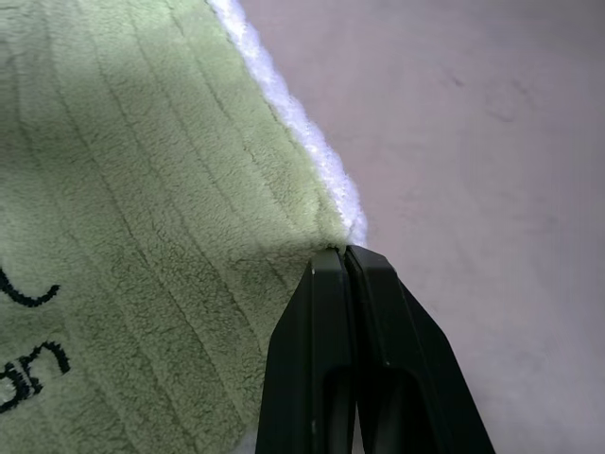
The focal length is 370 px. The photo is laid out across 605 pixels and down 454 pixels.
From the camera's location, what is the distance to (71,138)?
10.2 centimetres

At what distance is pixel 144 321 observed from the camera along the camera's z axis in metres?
0.09

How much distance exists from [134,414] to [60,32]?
0.11 metres

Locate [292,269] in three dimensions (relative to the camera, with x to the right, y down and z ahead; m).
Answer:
(-0.003, 0.010, 0.095)

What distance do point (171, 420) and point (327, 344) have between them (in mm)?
43

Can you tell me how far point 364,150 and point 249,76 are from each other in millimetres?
43

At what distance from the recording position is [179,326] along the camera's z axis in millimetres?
87

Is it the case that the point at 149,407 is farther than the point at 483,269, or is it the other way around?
the point at 483,269

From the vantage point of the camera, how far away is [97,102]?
10.6cm

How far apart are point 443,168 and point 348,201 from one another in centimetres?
4.6

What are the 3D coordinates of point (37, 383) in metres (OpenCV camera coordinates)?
(-0.058, 0.034, 0.081)

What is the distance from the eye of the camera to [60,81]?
0.11m

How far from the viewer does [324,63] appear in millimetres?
129

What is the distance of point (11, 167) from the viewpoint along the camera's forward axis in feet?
0.32

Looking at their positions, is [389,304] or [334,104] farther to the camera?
[334,104]

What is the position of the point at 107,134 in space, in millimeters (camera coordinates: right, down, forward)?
(-54, -26, 103)

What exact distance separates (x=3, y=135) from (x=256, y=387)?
9.5cm

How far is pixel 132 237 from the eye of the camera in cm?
9.4

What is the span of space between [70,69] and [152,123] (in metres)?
0.03

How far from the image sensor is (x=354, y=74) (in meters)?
0.13

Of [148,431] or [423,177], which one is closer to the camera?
[148,431]
